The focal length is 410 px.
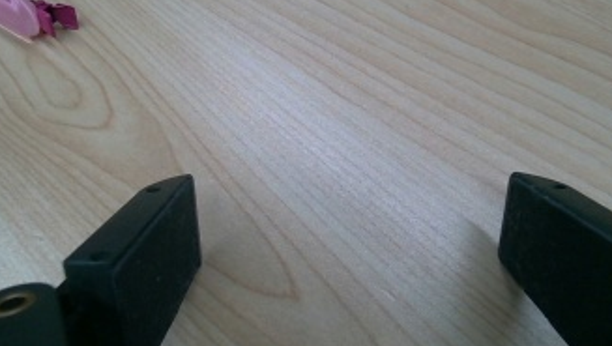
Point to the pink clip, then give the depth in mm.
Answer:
(2,8), 137 mm

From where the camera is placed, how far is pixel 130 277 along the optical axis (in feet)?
0.21

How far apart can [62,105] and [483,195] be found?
0.13m

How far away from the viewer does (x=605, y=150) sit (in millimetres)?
123

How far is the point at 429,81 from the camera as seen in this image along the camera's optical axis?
0.442ft

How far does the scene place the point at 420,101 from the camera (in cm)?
13.1

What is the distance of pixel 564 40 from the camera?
145mm

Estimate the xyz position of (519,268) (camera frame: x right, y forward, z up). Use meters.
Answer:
(0.046, 0.086, -0.021)

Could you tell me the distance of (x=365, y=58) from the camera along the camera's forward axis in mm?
139

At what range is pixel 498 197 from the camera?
0.12m

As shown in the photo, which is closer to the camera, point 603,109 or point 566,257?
point 566,257

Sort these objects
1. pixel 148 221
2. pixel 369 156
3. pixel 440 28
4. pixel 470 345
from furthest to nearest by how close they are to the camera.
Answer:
pixel 440 28 > pixel 369 156 > pixel 470 345 > pixel 148 221

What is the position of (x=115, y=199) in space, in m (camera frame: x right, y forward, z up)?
(-0.053, 0.114, -0.007)

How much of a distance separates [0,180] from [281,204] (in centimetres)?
8.0

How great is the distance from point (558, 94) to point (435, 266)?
77 millimetres

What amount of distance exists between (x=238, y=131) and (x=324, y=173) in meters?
0.03

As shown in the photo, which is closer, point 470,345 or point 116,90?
point 470,345

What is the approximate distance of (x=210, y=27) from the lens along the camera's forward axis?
0.15 meters
